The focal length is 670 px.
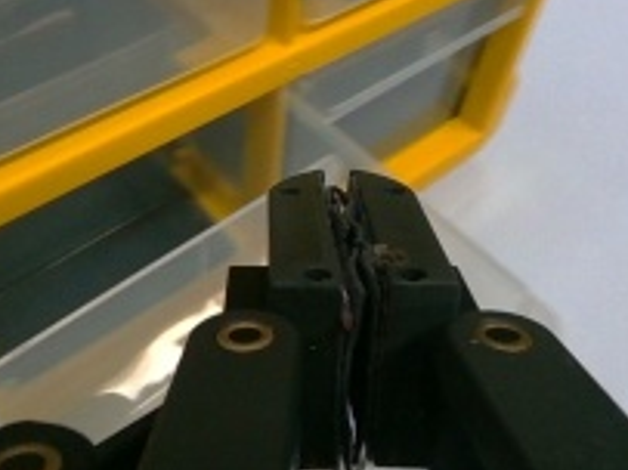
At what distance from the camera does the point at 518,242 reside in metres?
0.312

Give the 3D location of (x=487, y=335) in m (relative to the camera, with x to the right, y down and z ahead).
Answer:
(0.020, 0.011, 0.079)

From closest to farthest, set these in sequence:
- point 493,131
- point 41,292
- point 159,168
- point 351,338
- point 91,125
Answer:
point 351,338 → point 91,125 → point 41,292 → point 159,168 → point 493,131

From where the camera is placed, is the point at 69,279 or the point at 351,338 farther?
the point at 69,279

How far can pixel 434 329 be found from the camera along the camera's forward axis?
8.3 centimetres

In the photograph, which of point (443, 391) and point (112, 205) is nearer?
point (443, 391)

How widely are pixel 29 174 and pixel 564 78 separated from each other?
0.323 m

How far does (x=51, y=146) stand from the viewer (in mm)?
158

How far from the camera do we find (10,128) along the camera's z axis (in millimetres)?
147

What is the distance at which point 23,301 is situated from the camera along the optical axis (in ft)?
0.795

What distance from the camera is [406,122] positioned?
28.4 centimetres

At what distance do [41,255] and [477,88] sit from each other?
19.9 centimetres

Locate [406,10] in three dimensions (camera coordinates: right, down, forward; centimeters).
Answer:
(3.0, -7.3, 21.7)

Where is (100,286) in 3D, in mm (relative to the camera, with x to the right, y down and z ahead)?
(-81, 19, 250)

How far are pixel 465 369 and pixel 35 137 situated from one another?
121 mm

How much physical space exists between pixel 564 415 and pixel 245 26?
0.465 feet

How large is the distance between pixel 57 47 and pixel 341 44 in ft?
0.297

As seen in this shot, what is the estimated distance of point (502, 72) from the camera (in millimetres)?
293

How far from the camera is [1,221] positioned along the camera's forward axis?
15.4 centimetres

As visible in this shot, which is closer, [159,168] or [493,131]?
[159,168]

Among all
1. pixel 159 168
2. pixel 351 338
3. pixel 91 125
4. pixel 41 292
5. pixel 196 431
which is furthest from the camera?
pixel 159 168

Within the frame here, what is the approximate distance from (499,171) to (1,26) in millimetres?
258

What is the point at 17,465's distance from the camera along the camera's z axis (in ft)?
0.196
